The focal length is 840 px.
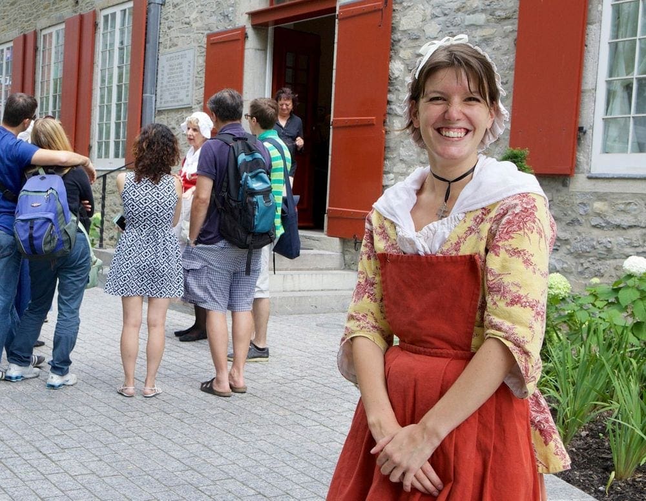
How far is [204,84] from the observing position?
11.4m

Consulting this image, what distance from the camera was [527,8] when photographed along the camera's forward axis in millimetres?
7258

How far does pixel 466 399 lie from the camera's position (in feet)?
5.39

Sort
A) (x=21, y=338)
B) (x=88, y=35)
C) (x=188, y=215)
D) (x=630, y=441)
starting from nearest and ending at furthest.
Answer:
(x=630, y=441), (x=21, y=338), (x=188, y=215), (x=88, y=35)

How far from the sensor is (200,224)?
4.87 metres

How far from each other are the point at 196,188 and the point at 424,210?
126 inches

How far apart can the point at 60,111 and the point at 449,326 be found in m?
14.6

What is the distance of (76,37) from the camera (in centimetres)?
1434

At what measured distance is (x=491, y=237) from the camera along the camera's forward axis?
1707 millimetres

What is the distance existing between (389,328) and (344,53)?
7658 millimetres

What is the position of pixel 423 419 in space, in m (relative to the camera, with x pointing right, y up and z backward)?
(0.20, -0.34, -1.68)

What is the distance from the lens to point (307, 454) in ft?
13.2

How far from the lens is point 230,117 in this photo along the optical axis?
16.7ft

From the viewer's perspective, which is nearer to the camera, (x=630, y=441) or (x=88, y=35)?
(x=630, y=441)

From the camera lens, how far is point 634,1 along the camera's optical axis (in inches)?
262

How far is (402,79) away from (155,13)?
5154 millimetres

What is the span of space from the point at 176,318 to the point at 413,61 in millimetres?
3566

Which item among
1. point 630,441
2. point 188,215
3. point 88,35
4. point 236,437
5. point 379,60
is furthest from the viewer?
point 88,35

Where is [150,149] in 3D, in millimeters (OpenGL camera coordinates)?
(-989, 579, -4781)

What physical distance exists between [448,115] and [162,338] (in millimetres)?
3530

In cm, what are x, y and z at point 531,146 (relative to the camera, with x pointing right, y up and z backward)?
(179, 89, -718)

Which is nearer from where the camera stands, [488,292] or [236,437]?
[488,292]

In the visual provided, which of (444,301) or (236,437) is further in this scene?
(236,437)
